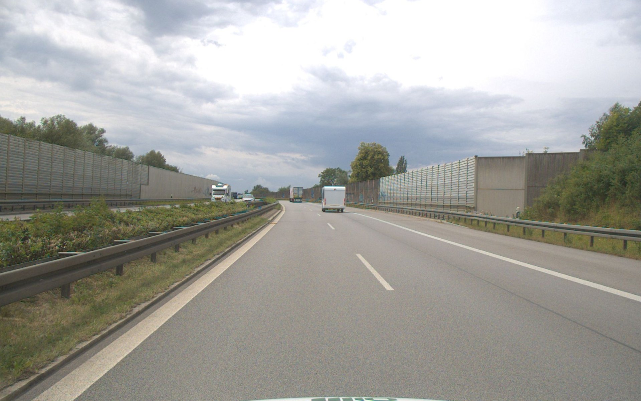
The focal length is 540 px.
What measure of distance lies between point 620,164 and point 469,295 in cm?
1997

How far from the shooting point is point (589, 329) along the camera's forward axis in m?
6.55

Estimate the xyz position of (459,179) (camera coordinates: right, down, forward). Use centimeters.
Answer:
(977, -121, 3927)

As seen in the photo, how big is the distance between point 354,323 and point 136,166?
58.1 meters

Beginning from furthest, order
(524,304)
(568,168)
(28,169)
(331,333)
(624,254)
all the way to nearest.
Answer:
1. (28,169)
2. (568,168)
3. (624,254)
4. (524,304)
5. (331,333)

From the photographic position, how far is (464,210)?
37.0m

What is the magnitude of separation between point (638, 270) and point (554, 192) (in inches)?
771

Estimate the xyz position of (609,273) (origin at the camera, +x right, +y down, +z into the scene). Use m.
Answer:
(6.18, 1.58, 11.73)

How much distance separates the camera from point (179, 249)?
42.8 ft

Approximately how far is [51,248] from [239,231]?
543 inches

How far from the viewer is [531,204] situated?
33.6m

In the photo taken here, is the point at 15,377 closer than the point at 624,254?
Yes

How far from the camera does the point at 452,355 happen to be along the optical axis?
5.45 m

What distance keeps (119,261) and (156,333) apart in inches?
80.0

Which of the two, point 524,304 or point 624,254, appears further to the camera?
point 624,254

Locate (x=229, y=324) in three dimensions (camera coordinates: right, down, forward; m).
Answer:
(-1.18, 1.49, 6.61)

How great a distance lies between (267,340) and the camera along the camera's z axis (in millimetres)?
5886

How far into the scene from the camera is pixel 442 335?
621 cm

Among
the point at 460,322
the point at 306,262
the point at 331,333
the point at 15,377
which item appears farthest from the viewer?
the point at 306,262

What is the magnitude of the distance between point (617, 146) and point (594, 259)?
18.9 meters

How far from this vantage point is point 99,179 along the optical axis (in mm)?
49019

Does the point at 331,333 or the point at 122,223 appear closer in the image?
the point at 331,333

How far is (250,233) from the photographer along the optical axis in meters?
21.9
